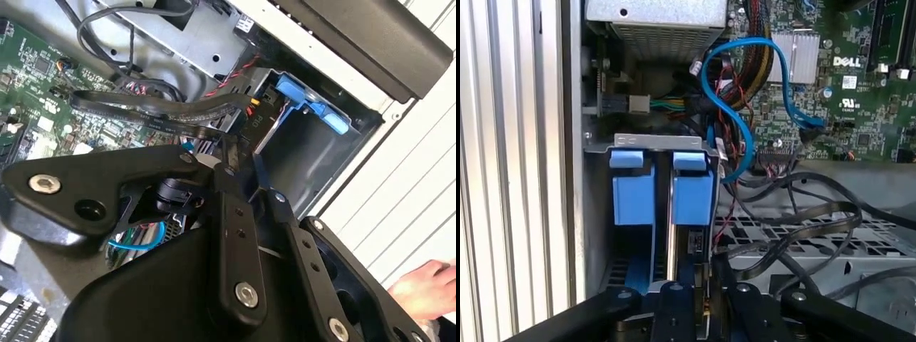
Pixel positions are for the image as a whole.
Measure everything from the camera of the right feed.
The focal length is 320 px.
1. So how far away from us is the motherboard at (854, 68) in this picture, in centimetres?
30.1 centimetres
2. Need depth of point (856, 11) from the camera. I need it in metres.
0.290 metres
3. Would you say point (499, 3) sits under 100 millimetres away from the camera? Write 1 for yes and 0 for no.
0
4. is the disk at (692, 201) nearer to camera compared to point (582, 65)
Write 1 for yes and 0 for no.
0
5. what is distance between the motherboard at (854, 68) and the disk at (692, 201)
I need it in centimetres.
23.1 centimetres
